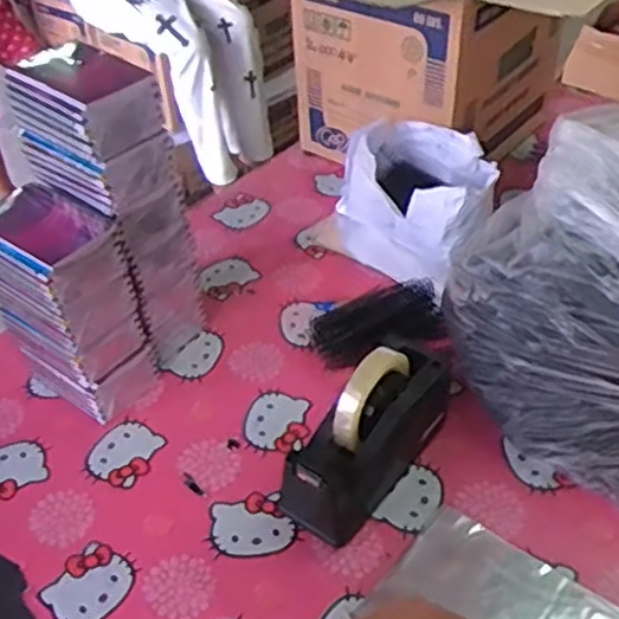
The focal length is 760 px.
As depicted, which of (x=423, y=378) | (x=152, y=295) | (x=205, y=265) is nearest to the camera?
(x=423, y=378)

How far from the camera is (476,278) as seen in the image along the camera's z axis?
79.8 centimetres

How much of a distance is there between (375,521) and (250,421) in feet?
0.614

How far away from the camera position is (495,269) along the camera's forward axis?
0.771 m

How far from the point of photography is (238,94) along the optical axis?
230.8cm

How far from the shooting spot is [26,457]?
84.4 centimetres

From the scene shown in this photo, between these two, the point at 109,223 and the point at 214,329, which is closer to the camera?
the point at 109,223

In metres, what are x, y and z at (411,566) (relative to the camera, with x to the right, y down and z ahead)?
(0.095, 0.240, 0.710)

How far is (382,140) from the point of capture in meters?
1.096

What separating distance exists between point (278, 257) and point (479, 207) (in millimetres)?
287

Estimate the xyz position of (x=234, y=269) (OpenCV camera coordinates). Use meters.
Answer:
(-0.105, -0.057, 1.081)

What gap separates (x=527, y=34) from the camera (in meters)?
1.098

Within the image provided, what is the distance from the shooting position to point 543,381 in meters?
0.750

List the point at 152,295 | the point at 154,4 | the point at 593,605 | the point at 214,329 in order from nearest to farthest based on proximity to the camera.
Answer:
the point at 593,605, the point at 152,295, the point at 214,329, the point at 154,4

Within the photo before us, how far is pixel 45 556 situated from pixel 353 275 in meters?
0.539

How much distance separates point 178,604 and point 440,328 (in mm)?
452

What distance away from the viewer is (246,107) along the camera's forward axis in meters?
2.356

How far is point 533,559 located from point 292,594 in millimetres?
230

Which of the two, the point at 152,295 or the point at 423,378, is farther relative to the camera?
the point at 152,295

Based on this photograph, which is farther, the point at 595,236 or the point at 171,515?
the point at 171,515

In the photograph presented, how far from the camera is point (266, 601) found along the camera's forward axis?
707 millimetres

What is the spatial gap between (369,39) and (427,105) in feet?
0.422

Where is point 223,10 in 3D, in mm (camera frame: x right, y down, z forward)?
(-250, -865, 2240)
